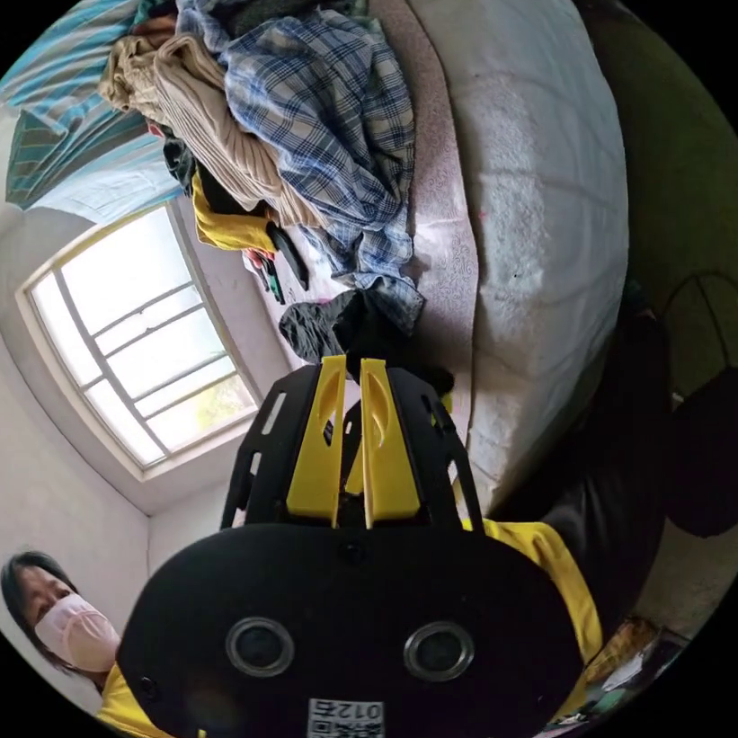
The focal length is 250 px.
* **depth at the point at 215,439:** 3.00 meters
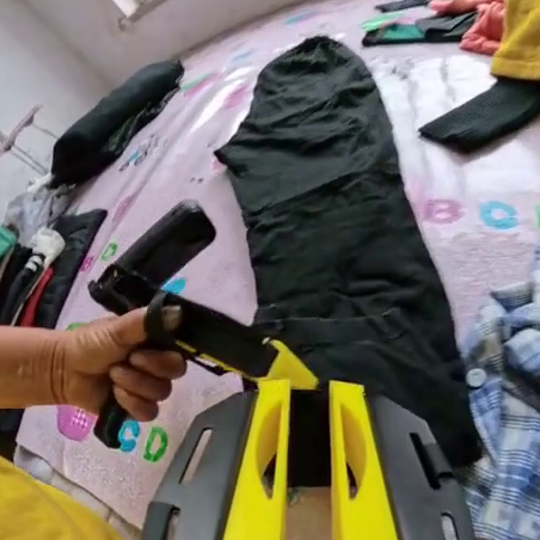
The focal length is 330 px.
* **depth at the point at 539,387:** 0.22 meters
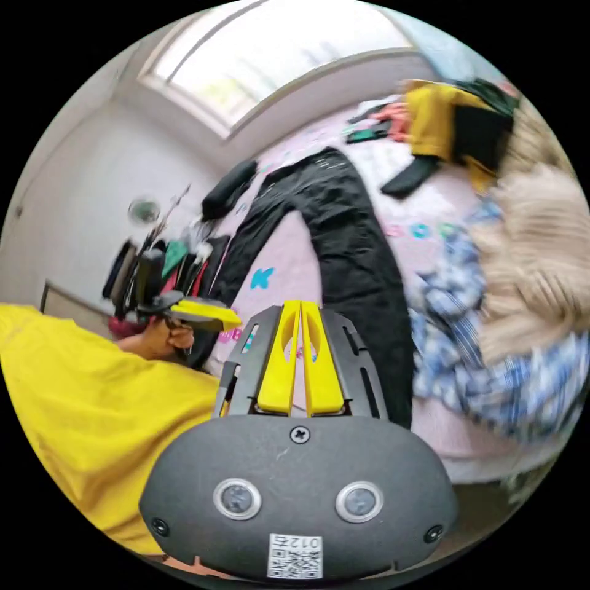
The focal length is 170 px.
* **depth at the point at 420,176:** 0.37 meters
